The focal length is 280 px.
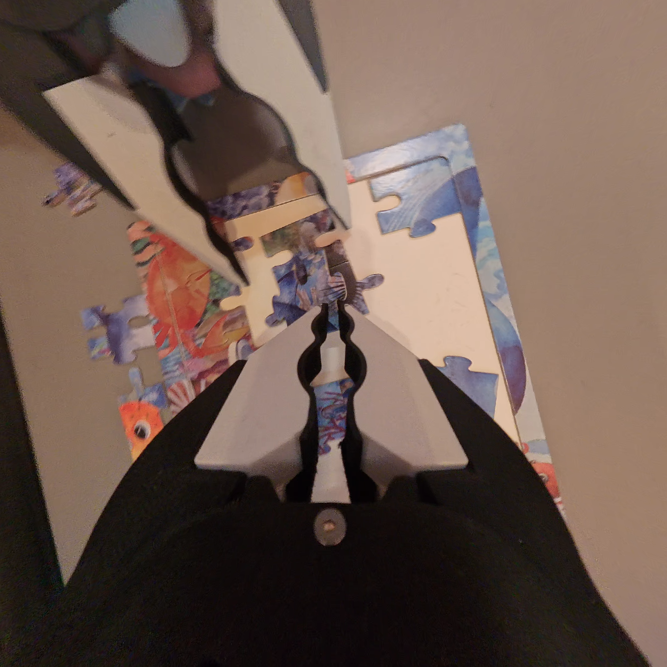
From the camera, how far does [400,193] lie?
0.166 meters

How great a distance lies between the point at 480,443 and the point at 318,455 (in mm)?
123

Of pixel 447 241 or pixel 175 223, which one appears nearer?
pixel 175 223

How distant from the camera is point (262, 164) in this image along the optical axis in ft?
0.571

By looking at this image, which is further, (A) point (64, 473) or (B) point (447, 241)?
(A) point (64, 473)

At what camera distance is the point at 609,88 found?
15.5 cm

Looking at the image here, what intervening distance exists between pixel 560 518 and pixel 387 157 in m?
0.180

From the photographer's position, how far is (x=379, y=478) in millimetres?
72

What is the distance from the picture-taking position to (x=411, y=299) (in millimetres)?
167

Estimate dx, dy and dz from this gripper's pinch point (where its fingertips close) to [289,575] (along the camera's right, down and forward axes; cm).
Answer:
(-0.7, 5.3, -10.9)

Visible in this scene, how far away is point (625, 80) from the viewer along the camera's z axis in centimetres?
15.4

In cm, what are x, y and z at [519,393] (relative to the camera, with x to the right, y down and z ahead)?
(10.7, 3.5, 16.1)

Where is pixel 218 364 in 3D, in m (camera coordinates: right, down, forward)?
(-0.073, 0.020, 0.178)

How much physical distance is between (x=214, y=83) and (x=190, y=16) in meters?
0.034

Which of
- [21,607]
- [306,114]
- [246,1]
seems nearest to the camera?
[246,1]

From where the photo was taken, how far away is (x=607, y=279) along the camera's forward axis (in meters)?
0.156

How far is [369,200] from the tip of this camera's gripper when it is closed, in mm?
70

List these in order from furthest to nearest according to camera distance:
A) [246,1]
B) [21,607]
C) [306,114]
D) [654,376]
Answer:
[21,607], [654,376], [306,114], [246,1]

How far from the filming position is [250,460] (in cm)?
6.4

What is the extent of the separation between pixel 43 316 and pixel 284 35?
8.71 inches

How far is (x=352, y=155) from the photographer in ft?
0.554

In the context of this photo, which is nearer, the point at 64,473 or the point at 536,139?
the point at 536,139

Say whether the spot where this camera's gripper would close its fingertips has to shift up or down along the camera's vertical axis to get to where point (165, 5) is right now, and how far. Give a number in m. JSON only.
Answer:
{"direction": "up", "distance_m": 0.096}

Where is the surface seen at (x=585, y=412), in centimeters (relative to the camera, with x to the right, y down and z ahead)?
(14.2, 4.4, 15.7)

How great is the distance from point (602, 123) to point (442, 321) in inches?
5.47

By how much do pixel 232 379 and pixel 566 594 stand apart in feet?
0.277

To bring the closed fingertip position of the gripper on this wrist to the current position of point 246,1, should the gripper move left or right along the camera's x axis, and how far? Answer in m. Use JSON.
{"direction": "left", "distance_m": 0.028}
